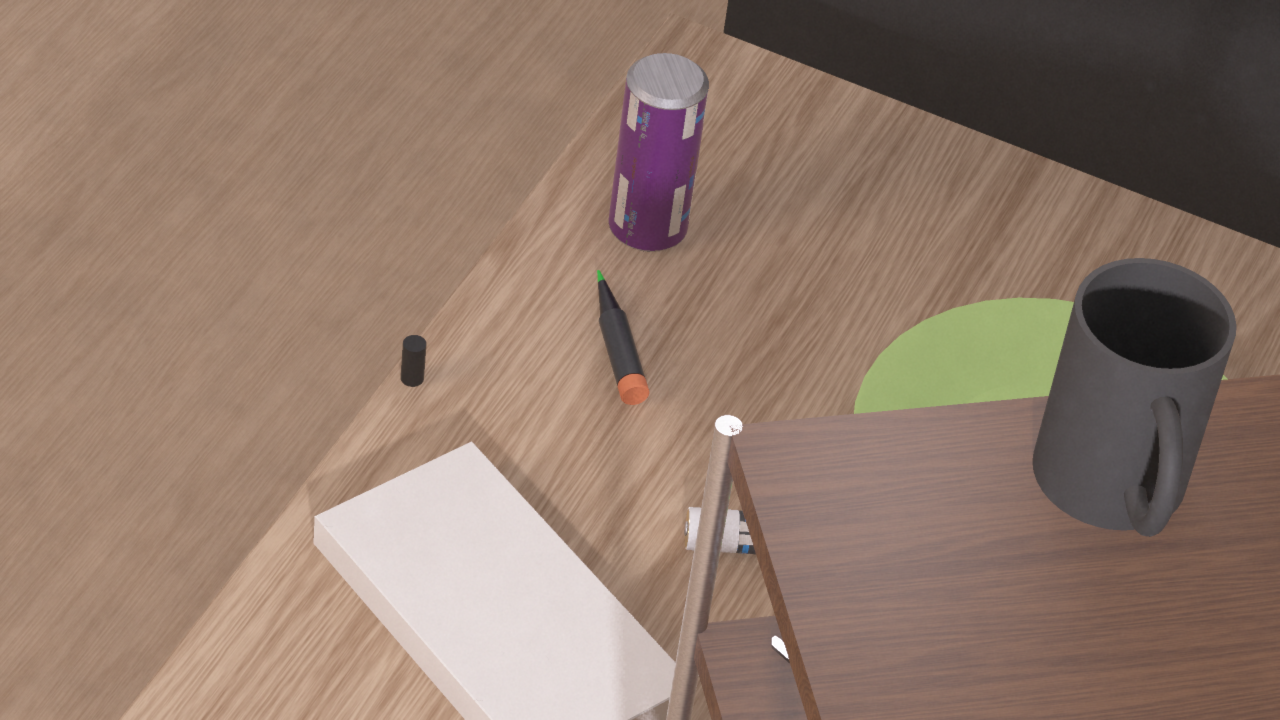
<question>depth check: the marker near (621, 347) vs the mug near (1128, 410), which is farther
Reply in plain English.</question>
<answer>Looks like the marker.</answer>
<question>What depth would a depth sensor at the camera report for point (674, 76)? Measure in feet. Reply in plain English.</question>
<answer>The depth is 7.0 ft.</answer>
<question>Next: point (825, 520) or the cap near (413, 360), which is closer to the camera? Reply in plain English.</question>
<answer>Point (825, 520), I think.</answer>
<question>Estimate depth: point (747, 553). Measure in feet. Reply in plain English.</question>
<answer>It's roughly 6.6 ft from the lens.</answer>
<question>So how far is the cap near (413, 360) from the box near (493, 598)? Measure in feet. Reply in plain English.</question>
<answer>My estimate is 0.7 ft.</answer>
